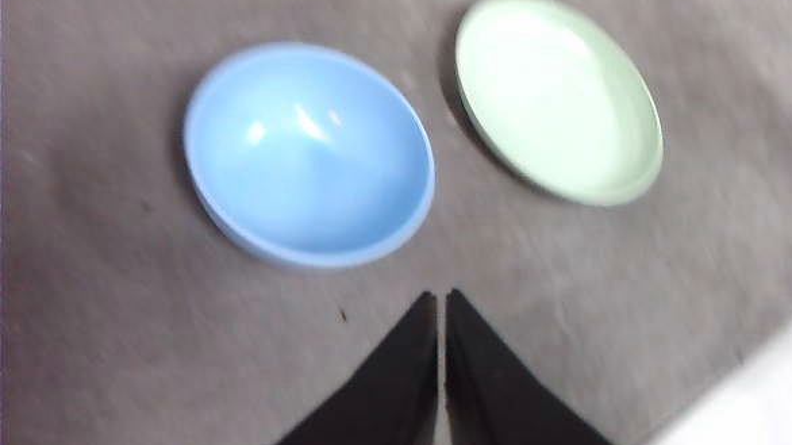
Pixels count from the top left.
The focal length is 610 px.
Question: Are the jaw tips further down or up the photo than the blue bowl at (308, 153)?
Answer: down

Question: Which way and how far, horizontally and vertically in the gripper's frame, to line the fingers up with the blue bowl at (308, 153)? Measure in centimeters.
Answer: 8.3cm left, 5.5cm down

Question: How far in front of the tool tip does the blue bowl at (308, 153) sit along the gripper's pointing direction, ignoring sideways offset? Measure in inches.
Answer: 9.7in

